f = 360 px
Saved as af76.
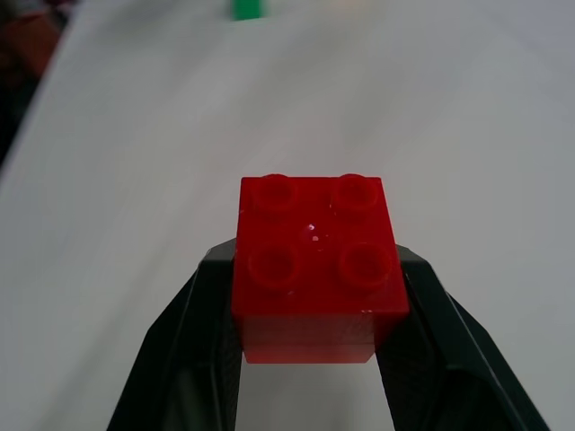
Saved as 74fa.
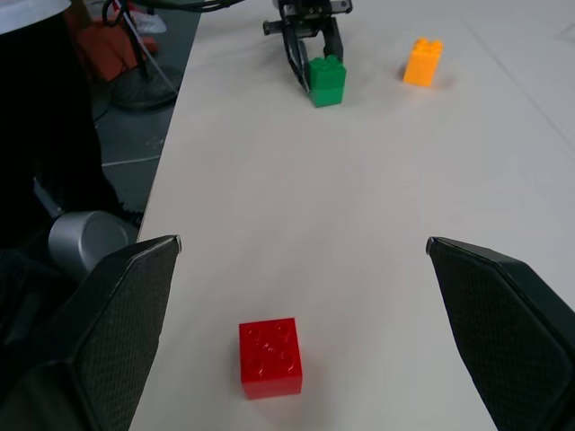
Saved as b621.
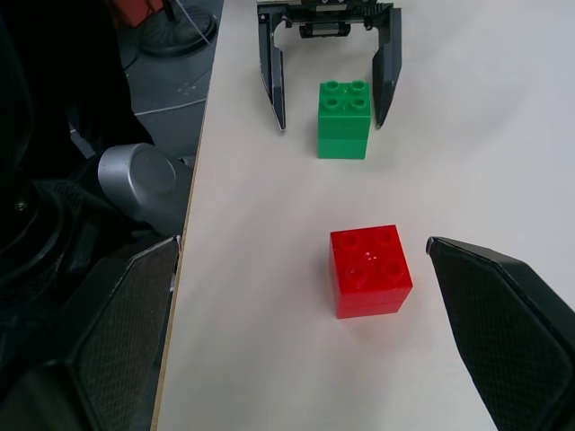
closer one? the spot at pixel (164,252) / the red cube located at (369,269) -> the spot at pixel (164,252)
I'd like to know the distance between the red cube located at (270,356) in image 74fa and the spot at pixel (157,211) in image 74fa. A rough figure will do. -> 17 cm
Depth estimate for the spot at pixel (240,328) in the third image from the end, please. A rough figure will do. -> 7 cm
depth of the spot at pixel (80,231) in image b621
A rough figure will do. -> 29 cm
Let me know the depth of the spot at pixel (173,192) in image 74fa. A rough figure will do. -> 30 cm
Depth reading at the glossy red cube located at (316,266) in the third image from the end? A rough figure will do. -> 7 cm
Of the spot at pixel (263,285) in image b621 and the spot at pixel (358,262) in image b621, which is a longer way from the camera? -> the spot at pixel (263,285) in image b621
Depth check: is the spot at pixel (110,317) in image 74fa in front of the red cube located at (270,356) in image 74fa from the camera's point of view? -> yep
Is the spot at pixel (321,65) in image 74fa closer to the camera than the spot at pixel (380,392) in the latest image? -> nope
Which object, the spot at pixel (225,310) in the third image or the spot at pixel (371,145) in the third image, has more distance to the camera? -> the spot at pixel (371,145) in the third image
